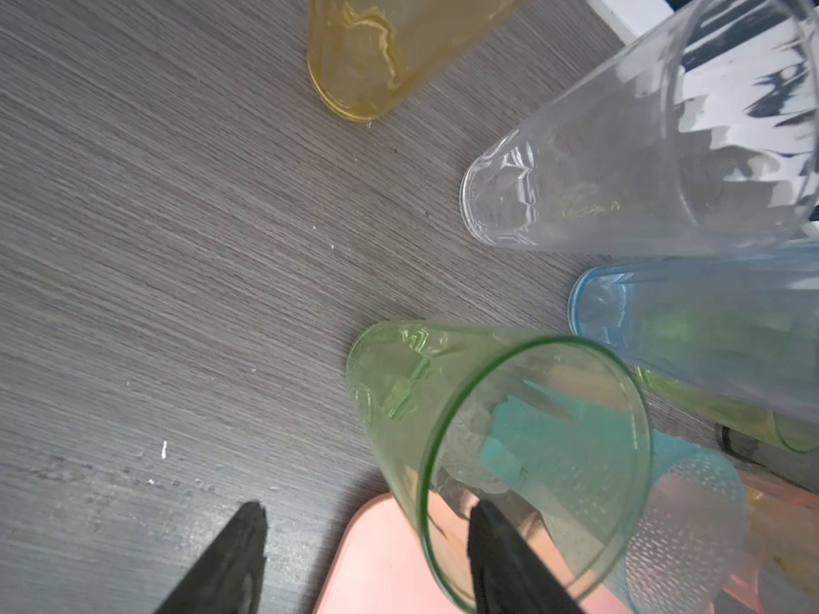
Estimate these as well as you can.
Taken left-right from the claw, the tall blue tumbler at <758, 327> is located 18.0 centimeters to the right.
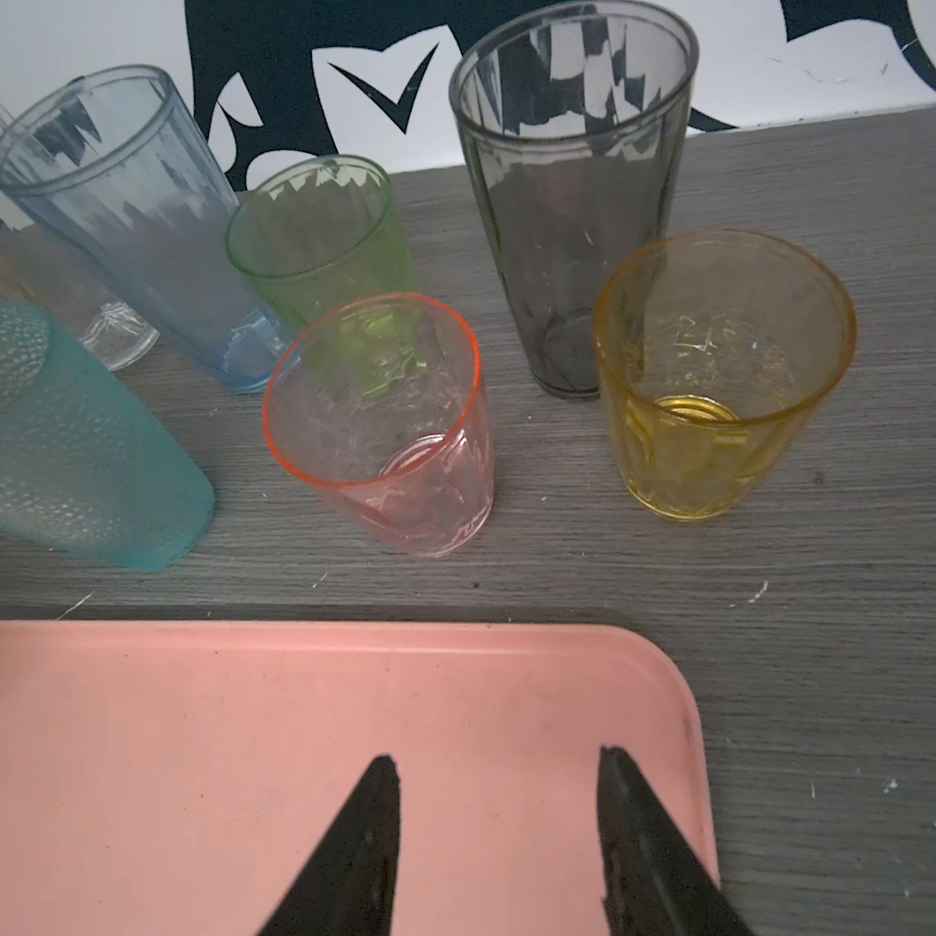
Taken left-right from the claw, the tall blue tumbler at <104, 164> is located 15.4 centimeters to the left.
